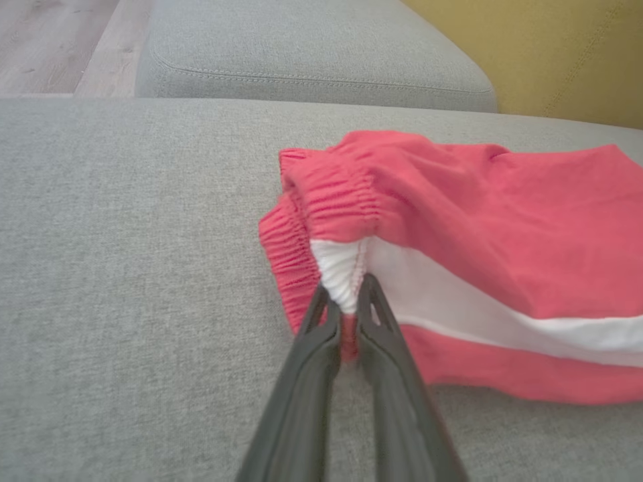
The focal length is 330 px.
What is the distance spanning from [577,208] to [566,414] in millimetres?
112

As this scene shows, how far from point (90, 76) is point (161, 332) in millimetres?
1218

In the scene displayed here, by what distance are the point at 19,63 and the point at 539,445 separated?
1496mm

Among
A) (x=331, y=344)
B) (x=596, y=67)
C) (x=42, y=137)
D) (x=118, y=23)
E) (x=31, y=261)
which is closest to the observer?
(x=331, y=344)

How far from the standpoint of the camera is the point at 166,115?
256mm

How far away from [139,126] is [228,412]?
20.9cm

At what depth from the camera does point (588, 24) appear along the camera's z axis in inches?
17.33

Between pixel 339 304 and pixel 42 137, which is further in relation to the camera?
pixel 42 137

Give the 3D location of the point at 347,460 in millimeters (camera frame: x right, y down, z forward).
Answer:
(9, 77, 110)

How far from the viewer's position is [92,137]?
22.4 centimetres

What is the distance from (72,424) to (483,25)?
79.9cm

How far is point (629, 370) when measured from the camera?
11.8 centimetres

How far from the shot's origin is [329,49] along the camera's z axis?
1.514 ft

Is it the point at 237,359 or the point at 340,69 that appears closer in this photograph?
the point at 237,359

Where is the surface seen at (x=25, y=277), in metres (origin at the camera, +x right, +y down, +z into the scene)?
(-0.127, 0.016, 0.144)

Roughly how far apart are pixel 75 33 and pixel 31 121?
1.378 meters

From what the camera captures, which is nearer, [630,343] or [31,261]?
[630,343]

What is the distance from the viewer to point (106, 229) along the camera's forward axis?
16.7 cm

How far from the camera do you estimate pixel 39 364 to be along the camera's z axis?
0.397 feet

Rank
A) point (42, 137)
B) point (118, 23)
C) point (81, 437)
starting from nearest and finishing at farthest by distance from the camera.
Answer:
point (81, 437) → point (42, 137) → point (118, 23)

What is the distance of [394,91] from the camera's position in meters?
0.472

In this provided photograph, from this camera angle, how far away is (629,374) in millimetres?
117

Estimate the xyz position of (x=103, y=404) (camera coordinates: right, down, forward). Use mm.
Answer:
(-75, 57, 114)
